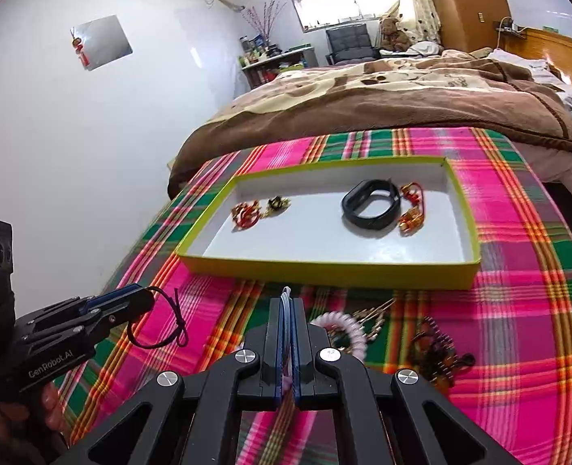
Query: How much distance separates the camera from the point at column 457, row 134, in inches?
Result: About 12.3 in from the camera.
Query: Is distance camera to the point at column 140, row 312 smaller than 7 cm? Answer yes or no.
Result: no
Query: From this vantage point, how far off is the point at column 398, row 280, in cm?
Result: 16.8 cm or so.
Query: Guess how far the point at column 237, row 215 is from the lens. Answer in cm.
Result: Roughly 30.0 cm.
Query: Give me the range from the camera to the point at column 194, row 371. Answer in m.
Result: Looks like 0.176 m.
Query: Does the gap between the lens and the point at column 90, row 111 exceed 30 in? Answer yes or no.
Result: yes
